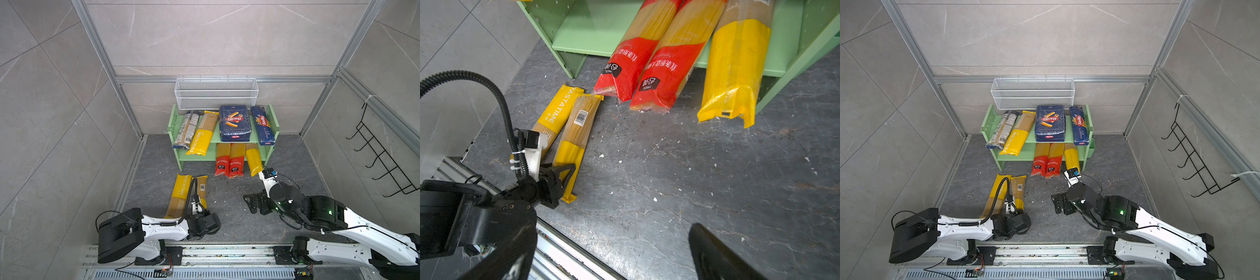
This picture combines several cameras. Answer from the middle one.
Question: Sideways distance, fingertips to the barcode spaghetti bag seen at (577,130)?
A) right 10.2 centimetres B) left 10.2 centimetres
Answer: B

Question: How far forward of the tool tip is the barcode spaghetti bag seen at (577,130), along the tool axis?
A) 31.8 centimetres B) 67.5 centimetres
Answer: A

